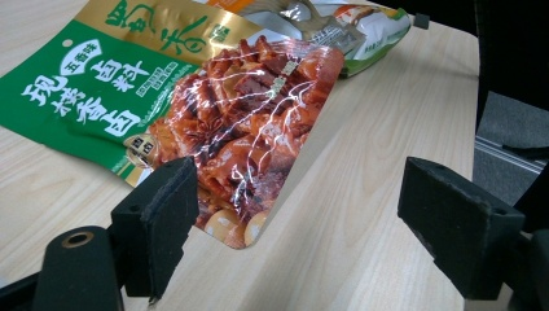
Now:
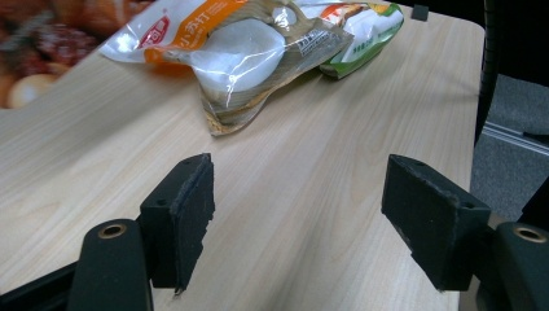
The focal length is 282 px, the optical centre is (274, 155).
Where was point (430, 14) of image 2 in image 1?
[431, 23]
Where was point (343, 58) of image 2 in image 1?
[355, 56]
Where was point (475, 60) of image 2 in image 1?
[473, 68]
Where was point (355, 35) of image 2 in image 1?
[367, 35]
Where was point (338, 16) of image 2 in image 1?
[351, 16]
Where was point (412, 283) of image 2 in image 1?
[422, 269]
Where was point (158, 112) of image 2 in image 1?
hidden
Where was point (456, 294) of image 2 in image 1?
hidden
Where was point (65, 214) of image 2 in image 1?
[79, 191]
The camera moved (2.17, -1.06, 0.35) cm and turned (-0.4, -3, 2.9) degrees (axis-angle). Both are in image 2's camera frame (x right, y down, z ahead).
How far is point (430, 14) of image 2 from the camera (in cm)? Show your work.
In image 1: (431, 23)
Lens distortion: small
Without the rotation = (431, 23) rotated by (0.4, 3, -2.9) degrees = (444, 8)
Disparity in x = 444 - 430 = 14 px
Pixels from centre = 444 - 274 = 170 px
Depth = (focal length × move right - pixels from centre × move ahead) / disparity = (282 × 2.17 - 170 × 0.35) / 14 = (611.94 - 59.5) / 14 = 552.44 / 14 = 39.5 cm
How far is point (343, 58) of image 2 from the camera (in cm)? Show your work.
In image 1: (355, 56)
Lens distortion: small
Without the rotation = (355, 56) rotated by (0.4, 3, -2.9) degrees = (366, 48)
Disparity in x = 366 - 343 = 23 px
Pixels from centre = 366 - 274 = 92 px
Depth = (focal length × move right - pixels from centre × move ahead) / disparity = (282 × 2.17 - 92 × 0.35) / 23 = (611.94 - 32.2) / 23 = 579.74 / 23 = 25.2 cm
